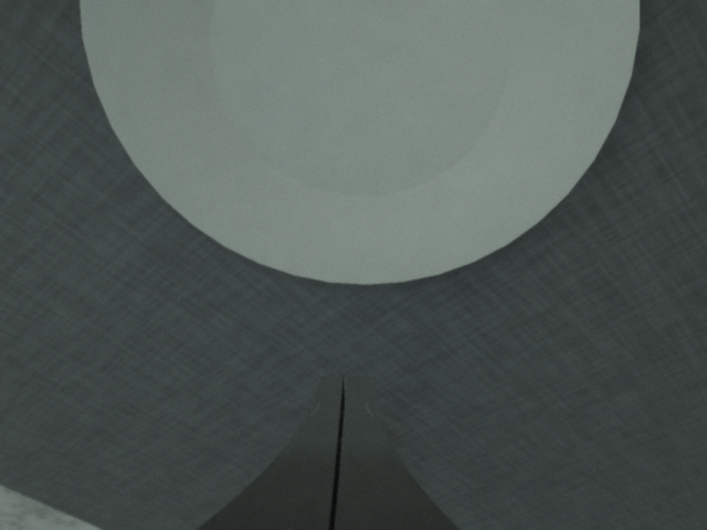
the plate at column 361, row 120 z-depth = 12.4 inches
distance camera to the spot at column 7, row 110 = 12.8 inches
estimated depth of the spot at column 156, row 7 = 10.8 inches
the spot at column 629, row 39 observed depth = 10.5 inches
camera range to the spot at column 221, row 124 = 12.5 inches
